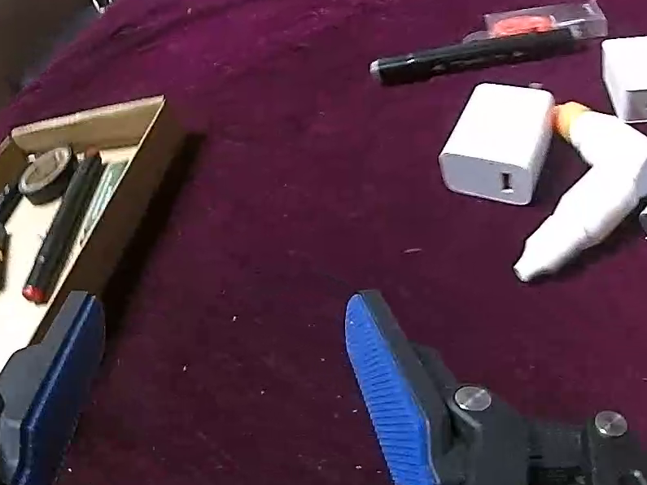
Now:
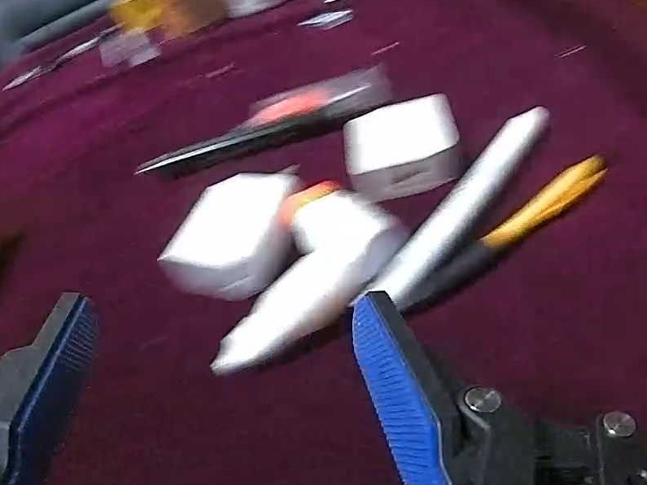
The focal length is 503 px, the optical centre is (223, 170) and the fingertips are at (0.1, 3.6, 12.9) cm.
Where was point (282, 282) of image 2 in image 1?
[569, 191]
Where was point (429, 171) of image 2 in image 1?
out of view
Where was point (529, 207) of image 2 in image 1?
out of view
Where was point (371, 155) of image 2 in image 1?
[624, 78]
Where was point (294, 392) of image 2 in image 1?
[584, 302]
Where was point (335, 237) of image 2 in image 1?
[613, 151]
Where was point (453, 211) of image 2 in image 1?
out of view
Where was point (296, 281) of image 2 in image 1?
[583, 191]
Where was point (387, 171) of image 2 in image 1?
[643, 94]
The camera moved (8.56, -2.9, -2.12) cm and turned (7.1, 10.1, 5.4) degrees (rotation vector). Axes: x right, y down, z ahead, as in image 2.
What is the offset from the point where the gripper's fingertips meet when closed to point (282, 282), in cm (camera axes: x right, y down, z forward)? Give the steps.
In image 1: (569, 191)
Lens distortion: too large to triangulate
Depth: about 21.7 cm
Right of the camera = (x - centre x) * depth / focal length = (282 - 223) * 21.7 / 503 = 2.5 cm
Down from the camera = (y - centre y) * depth / focal length = (282 - 170) * 21.7 / 503 = 4.8 cm
Offset = (right, down, depth) - fingertips = (2.5, 4.8, 21.7) - (0.1, 3.6, 12.9) = (2.4, 1.2, 8.8) cm
Between the fingers? no
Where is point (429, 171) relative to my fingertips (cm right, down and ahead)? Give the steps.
In image 1: out of view, so can't triangulate
Depth: about 23.8 cm
Right of the camera: about 10.4 cm
Down from the camera: about 0.0 cm
Offset = (right, down, depth) - fingertips = (10.4, 0.0, 23.8) - (0.1, 3.6, 12.9) = (10.3, -3.6, 10.9) cm
Between the fingers? no
